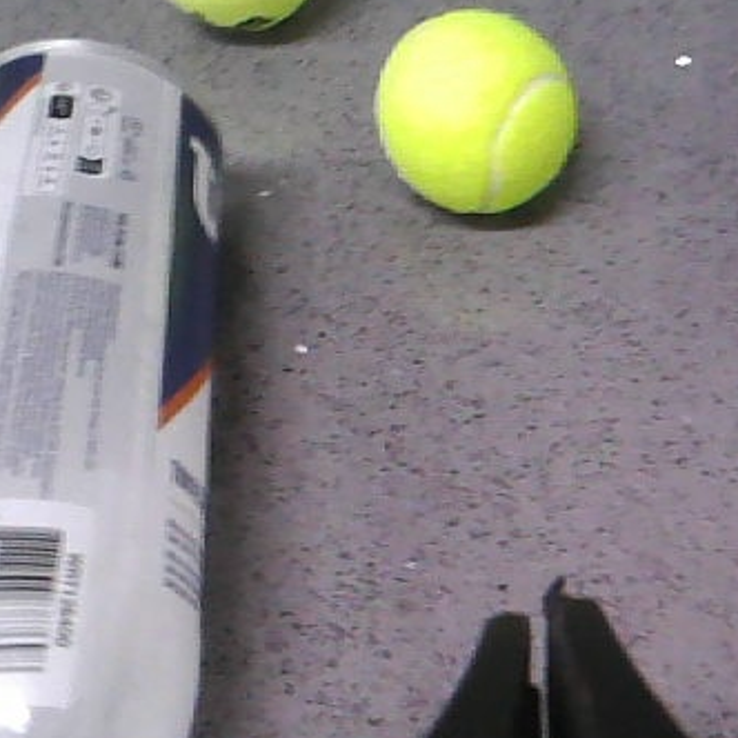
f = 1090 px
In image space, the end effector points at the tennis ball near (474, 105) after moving up.
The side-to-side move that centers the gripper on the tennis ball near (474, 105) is 0.021 meters to the left.
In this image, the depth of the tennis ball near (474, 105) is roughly 0.346 meters.
